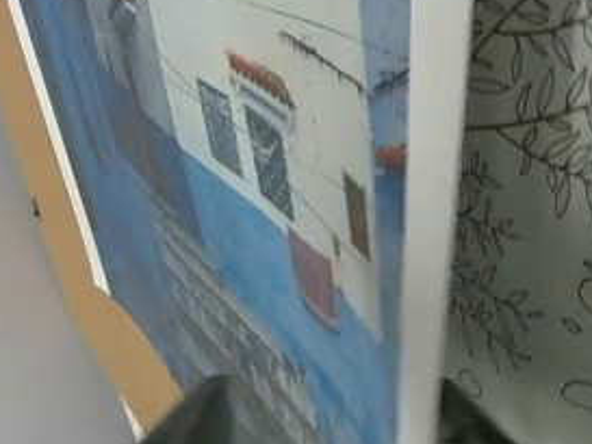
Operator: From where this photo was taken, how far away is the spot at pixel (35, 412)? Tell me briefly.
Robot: 0.617 m.
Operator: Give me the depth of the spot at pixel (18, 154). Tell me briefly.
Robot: Depth: 0.522 m.
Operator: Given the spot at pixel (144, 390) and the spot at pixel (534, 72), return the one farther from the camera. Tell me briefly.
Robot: the spot at pixel (144, 390)
